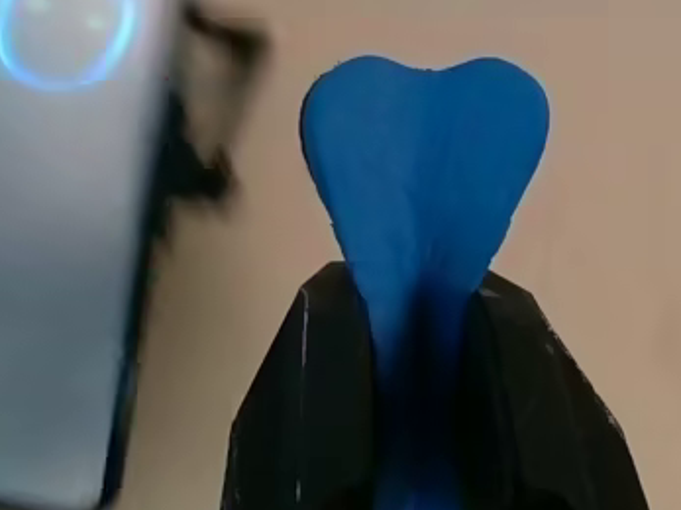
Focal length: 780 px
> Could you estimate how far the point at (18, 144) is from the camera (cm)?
~18.1 centimetres
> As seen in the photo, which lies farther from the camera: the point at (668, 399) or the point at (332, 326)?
The point at (668, 399)
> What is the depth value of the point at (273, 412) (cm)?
~8.8 centimetres
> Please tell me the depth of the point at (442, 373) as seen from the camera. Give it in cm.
~10.7 centimetres
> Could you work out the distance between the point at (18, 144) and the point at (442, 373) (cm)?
~12.4 centimetres
